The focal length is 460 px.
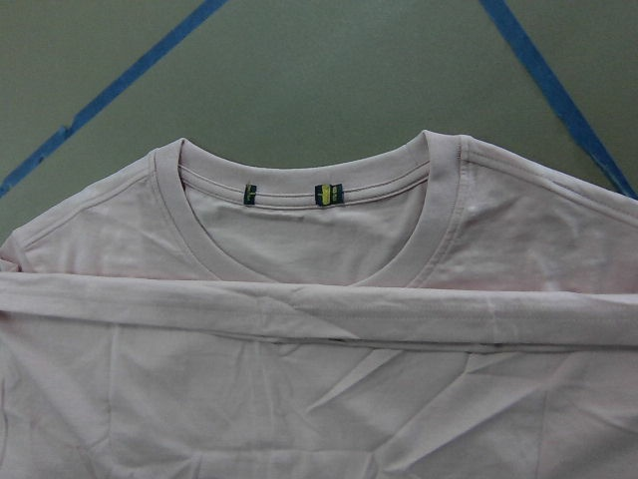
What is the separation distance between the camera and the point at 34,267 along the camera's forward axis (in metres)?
0.332

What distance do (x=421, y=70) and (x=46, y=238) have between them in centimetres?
27.8

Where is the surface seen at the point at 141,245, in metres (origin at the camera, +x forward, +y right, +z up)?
(0.307, -0.119, -0.005)

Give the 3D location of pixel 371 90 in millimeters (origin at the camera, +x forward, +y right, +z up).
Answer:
(264, 29, 85)

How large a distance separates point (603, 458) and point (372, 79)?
0.239 metres

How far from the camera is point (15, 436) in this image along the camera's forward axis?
0.342m

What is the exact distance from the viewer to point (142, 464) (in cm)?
31.3

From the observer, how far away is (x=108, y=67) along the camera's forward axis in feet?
1.006

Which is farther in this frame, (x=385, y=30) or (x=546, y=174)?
(x=385, y=30)

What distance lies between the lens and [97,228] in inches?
12.45

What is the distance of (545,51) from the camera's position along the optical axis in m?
0.239

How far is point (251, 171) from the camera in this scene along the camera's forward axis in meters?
0.285

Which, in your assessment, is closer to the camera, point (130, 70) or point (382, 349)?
point (382, 349)

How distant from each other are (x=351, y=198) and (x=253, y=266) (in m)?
0.075

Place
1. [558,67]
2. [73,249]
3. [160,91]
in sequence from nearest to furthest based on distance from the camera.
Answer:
[558,67], [160,91], [73,249]

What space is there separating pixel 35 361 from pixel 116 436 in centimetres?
8.3

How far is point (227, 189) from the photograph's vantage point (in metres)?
0.290

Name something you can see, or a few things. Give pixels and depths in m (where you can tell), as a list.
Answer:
- collar [294,182]: 0.279 m
- hem band [319,309]
